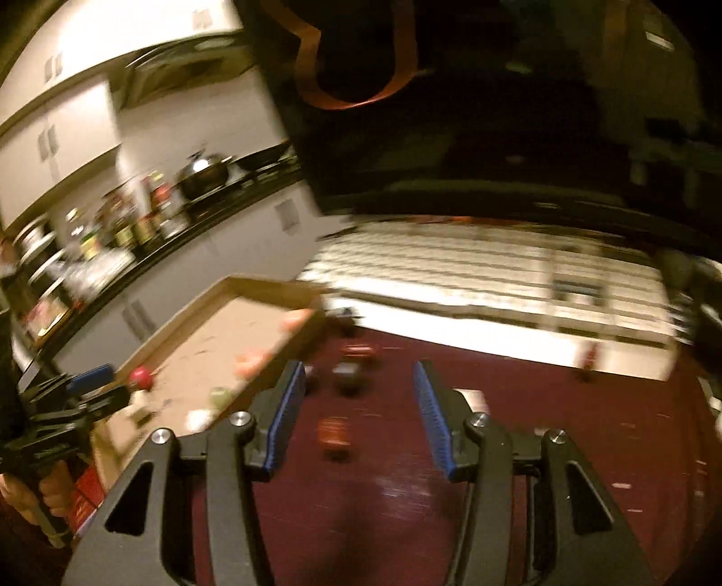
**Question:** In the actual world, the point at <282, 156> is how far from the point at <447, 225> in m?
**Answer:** 1.271m

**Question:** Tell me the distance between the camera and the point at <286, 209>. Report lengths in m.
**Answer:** 1.149m

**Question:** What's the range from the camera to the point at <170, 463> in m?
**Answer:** 0.051m

